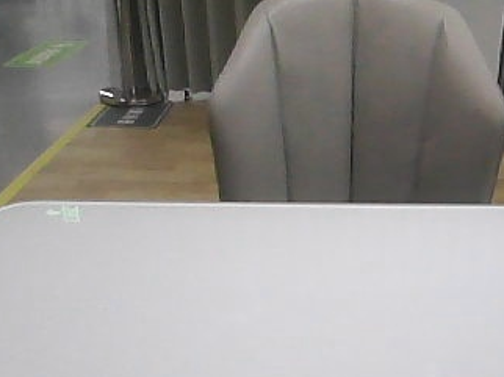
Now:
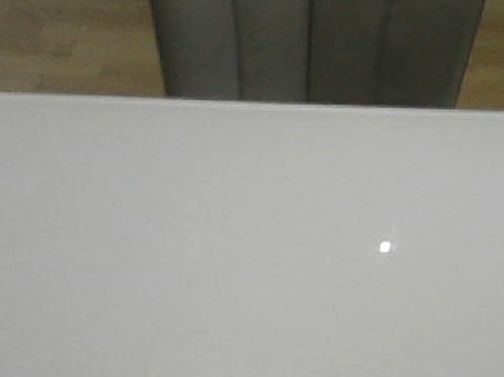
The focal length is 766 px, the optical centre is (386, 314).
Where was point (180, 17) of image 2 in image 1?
[239, 152]
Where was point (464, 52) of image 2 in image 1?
[491, 175]
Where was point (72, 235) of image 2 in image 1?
[151, 300]
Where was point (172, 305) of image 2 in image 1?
[241, 351]
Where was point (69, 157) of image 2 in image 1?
[148, 244]
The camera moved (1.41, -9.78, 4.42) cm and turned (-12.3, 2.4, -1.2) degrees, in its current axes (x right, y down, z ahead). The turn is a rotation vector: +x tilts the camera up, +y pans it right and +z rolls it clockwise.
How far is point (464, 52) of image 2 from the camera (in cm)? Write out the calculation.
Same point in image 1: (491, 175)
Lens distortion: small
With the camera's turn undone = (491, 175) rotated by (12.3, -2.4, 1.2) degrees = (469, -1)
Disparity in y = -1 - 52 = -53 px
Pixels from centre = -1 - 314 = -315 px
Depth = (focal length × move down - pixels from centre × move ahead) / disparity = (766 × (-9.78) - (-315) × 4.42) / (-53) = (-7491.48 - (-1392.3)) / (-53) = -6099.18 / (-53) = 115.1 cm
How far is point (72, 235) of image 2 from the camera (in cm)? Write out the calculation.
Same point in image 1: (151, 300)
Lens distortion: small
With the camera's turn undone = (151, 300) rotated by (12.3, -2.4, 1.2) degrees = (110, 125)
Disparity in y = 125 - 235 = -110 px
Pixels from centre = 125 - 314 = -189 px
Depth = (focal length × move down - pixels from centre × move ahead) / disparity = (766 × (-9.78) - (-189) × 4.42) / (-110) = (-7491.48 - (-835.38)) / (-110) = -6656.1 / (-110) = 60.5 cm
